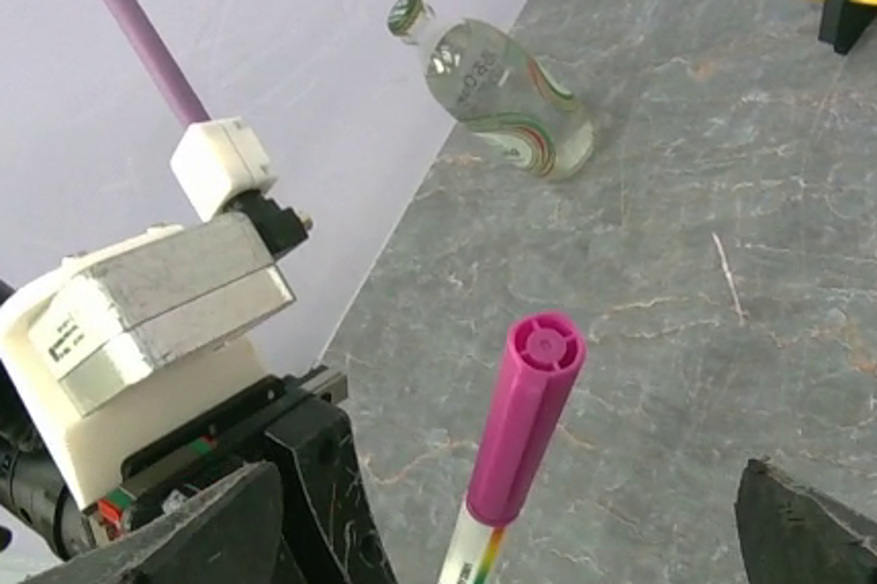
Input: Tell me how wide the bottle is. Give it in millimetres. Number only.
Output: 65
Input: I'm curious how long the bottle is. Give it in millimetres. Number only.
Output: 169
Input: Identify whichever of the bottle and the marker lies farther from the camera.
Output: bottle
